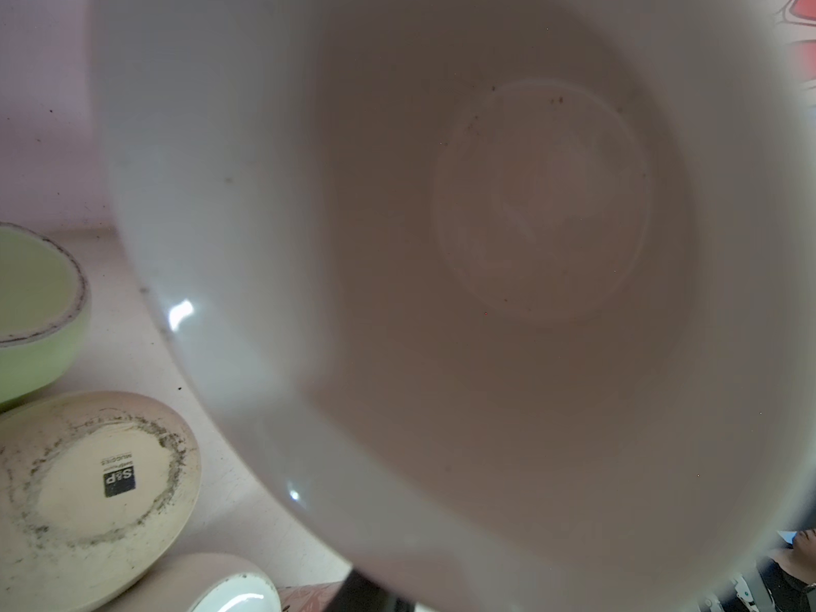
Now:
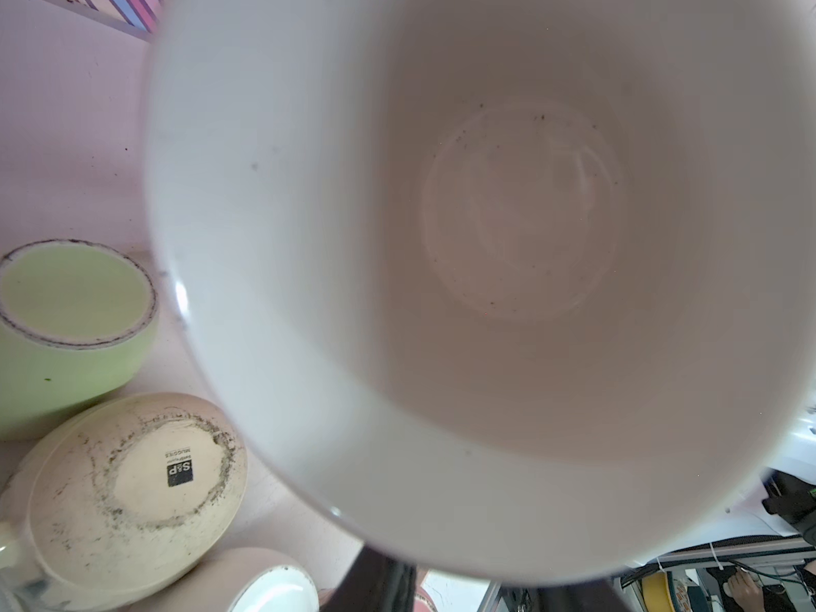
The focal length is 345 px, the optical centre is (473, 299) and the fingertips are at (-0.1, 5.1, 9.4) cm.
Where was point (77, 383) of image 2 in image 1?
out of view
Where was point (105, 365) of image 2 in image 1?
[24, 363]
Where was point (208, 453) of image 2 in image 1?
[154, 457]
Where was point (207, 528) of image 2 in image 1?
[153, 539]
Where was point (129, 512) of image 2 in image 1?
[56, 528]
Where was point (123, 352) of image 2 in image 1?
[46, 348]
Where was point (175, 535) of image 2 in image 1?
[114, 550]
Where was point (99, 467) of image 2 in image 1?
[18, 480]
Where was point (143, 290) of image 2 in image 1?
[68, 278]
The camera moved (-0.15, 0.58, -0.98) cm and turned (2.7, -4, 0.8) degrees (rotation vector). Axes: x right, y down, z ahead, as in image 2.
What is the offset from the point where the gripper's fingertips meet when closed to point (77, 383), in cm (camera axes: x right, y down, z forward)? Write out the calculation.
In image 1: out of view, so can't triangulate
Depth ≈ 17.5 cm
Right of the camera ≈ -20.2 cm
Down from the camera ≈ 4.0 cm
From the fingertips = (right, down, depth) − fingertips = (-20.2, 4.0, 17.5) − (-0.1, 5.1, 9.4) = (-20.1, -1.1, 8.1) cm
Between the fingers? no
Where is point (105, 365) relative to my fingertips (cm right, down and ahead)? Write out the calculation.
In image 1: (24, 363)
Lens distortion: small
With the camera's turn undone = (24, 363) rotated by (-2.7, 4, -0.8) degrees = (81, 380)
Parallax in x = 81 − 105 = -24 px
Pixels from centre = 81 − 473 = -392 px
Depth = (focal length × move right − pixels from centre × move ahead) ÷ parallax = (345 × (-0.15) − (-392) × (-0.98)) ÷ (-24) = (-51.75 − 384.16) ÷ (-24) = -435.91 ÷ (-24) = 18.2 cm
Right of the camera ≈ -19.5 cm
Down from the camera ≈ 3.3 cm
From the fingertips = (right, down, depth) − fingertips = (-19.5, 3.3, 18.2) − (-0.1, 5.1, 9.4) = (-19.4, -1.8, 8.8) cm
Between the fingers? no
